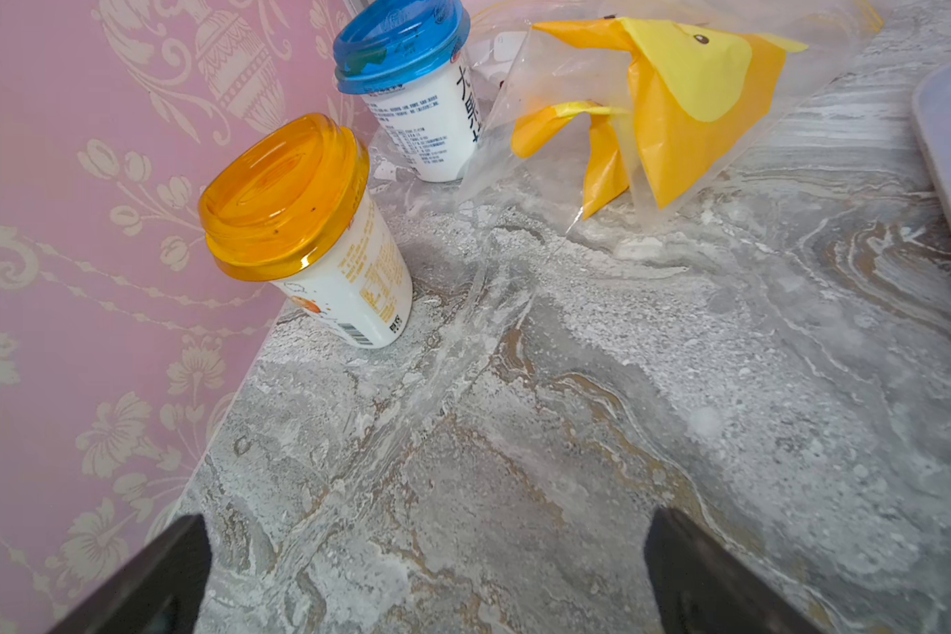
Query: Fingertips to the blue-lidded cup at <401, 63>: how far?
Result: 25.0 cm
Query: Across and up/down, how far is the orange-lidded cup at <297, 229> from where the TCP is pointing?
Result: left: 5.9 cm; up: 1.3 cm
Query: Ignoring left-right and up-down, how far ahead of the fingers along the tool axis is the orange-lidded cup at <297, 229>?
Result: 12.8 cm
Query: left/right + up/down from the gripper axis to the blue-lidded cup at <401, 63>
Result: left: 1.7 cm; up: 7.0 cm
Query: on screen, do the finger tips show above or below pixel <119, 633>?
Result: above
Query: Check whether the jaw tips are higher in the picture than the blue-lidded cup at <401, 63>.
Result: no
